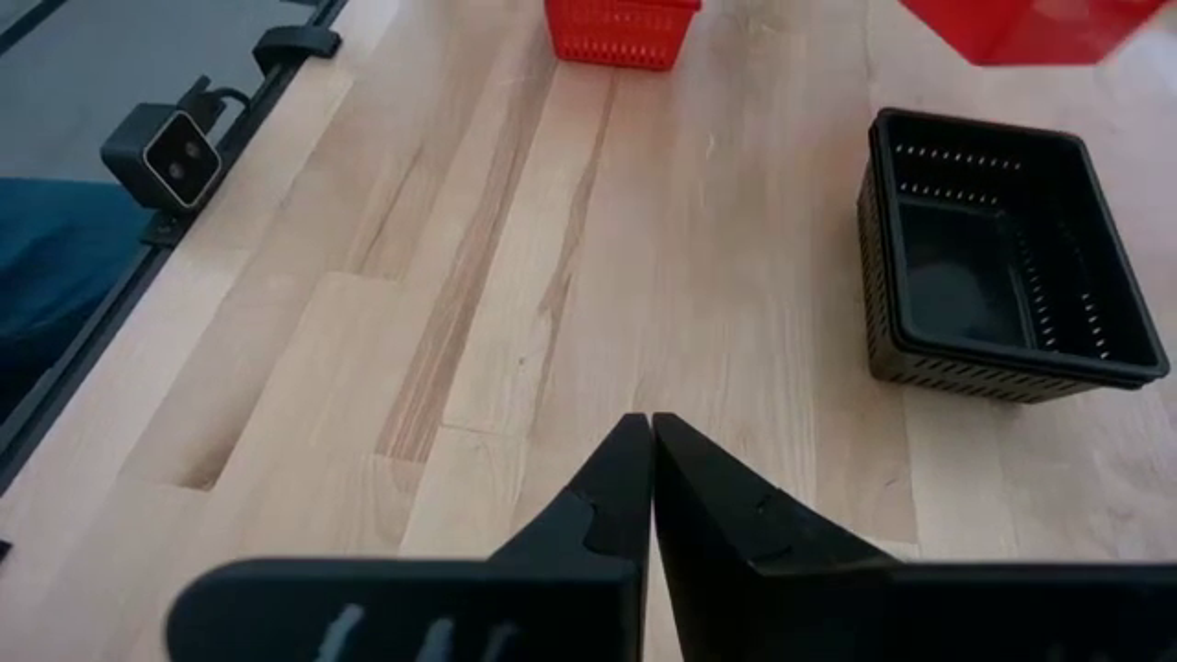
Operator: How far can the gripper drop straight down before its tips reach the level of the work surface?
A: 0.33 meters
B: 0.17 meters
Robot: B: 0.17 meters
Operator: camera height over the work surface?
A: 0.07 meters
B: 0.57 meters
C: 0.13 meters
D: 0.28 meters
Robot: D: 0.28 meters
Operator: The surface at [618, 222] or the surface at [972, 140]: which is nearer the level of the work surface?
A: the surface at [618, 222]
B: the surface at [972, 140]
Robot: A: the surface at [618, 222]
